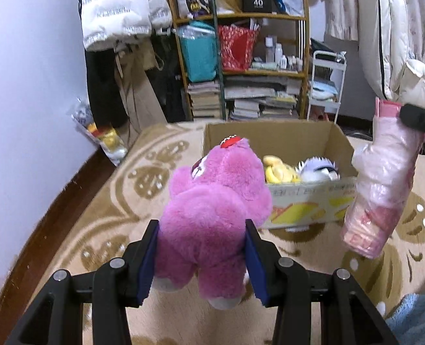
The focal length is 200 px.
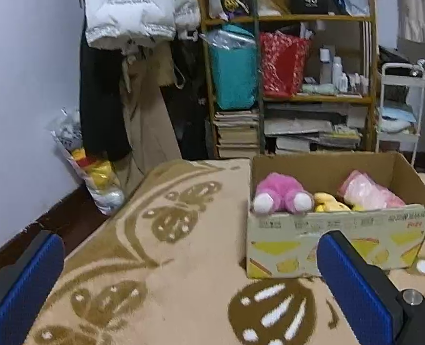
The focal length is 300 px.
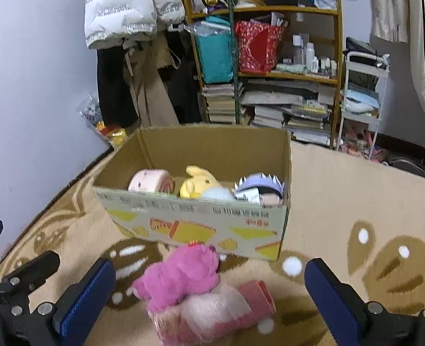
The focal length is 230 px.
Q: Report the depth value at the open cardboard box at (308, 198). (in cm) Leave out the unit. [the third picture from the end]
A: 24.6
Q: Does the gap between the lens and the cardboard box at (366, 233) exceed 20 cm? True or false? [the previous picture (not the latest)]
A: true
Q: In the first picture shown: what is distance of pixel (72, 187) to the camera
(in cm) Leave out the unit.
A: 99.2
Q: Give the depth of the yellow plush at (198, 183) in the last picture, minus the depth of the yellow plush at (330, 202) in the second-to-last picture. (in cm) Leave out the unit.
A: -9.0
